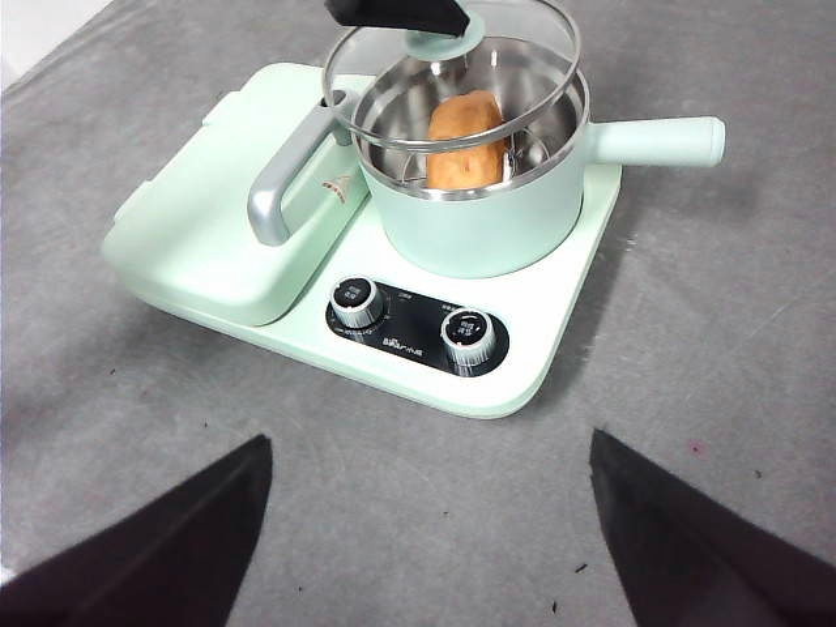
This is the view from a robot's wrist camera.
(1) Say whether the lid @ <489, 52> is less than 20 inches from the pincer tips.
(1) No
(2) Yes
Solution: (2) Yes
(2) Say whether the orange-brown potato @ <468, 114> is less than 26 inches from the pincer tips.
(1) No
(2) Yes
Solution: (2) Yes
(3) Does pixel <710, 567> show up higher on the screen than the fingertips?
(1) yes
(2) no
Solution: (2) no
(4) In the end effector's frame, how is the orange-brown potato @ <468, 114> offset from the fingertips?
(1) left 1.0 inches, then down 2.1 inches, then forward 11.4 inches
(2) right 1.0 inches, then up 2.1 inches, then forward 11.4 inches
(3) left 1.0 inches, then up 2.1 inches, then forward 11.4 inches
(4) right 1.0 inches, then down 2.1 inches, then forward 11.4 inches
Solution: (2) right 1.0 inches, then up 2.1 inches, then forward 11.4 inches
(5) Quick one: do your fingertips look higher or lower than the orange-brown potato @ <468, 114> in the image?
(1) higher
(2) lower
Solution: (2) lower
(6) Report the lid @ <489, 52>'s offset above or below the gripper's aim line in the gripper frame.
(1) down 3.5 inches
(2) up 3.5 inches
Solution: (2) up 3.5 inches
